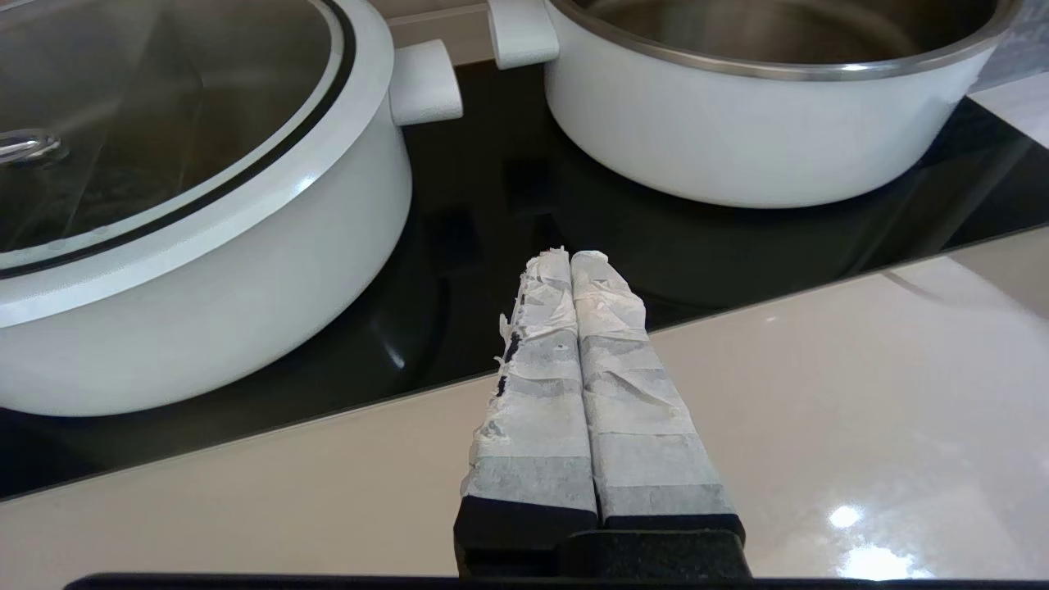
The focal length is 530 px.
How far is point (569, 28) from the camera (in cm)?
33.8
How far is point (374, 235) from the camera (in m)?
0.322
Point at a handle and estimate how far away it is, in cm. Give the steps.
Position in the image: (526, 46)
Edge pixels: (491, 35), (552, 24)
Size in pixels = √((552 - 491)² + (35 - 24)²) = 62 px
Physical size ≈ 4.2 cm
Distance = focal length · physical size / size in pixels = 530 · 4.2 / 62 = 35.9 cm
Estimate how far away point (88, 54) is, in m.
0.354
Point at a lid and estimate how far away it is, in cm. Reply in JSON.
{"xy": [249, 60], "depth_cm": 37.0}
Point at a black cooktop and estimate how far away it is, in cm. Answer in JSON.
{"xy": [515, 195], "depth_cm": 40.3}
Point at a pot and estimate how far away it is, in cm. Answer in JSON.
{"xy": [751, 103], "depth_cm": 31.2}
